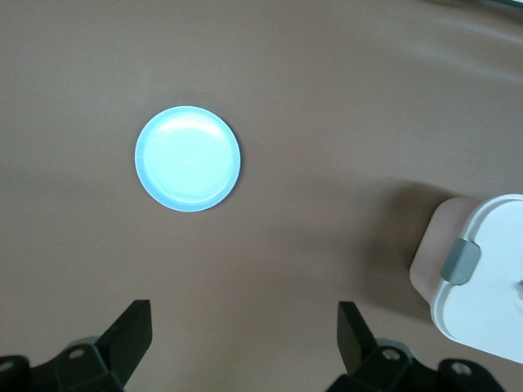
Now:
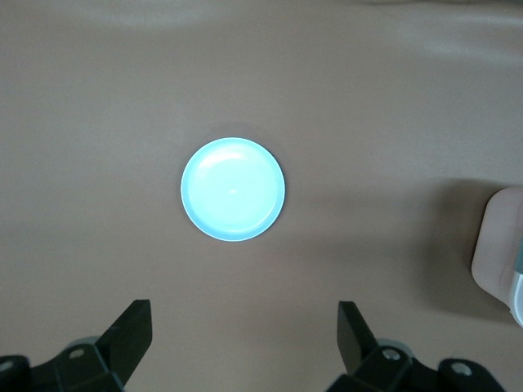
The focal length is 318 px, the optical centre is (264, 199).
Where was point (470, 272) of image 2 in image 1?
[408, 273]
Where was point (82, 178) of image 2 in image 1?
[35, 125]
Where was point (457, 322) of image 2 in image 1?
[388, 318]
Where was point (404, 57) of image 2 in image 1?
[379, 51]
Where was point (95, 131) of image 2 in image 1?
[52, 77]
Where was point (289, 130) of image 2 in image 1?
[253, 107]
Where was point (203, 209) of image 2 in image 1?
[156, 175]
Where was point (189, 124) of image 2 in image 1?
[152, 86]
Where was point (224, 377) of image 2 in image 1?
[158, 341]
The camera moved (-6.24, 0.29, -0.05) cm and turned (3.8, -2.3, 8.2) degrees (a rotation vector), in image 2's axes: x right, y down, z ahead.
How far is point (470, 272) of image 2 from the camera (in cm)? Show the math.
Match in image 1: (408, 273)
Lens distortion: small
With the camera's turn undone = (408, 273) rotated by (-3.8, 2.3, -8.2) degrees = (437, 274)
Disparity in x = 437 - 470 = -33 px
Pixels from centre = 437 - 264 = 173 px
Depth = (focal length × move right - pixels from centre × move ahead) / disparity = (318 × (-6.24) - 173 × (-0.05)) / (-33) = (-1984.32 - (-8.65)) / (-33) = -1975.67 / (-33) = 59.9 cm
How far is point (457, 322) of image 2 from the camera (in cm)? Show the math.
Match in image 1: (388, 318)
Lens distortion: small
With the camera's turn undone = (388, 318) rotated by (-3.8, 2.3, -8.2) degrees = (424, 324)
Disparity in x = 424 - 457 = -33 px
Pixels from centre = 424 - 264 = 160 px
Depth = (focal length × move right - pixels from centre × move ahead) / disparity = (318 × (-6.24) - 160 × (-0.05)) / (-33) = (-1984.32 - (-8)) / (-33) = -1976.32 / (-33) = 59.9 cm
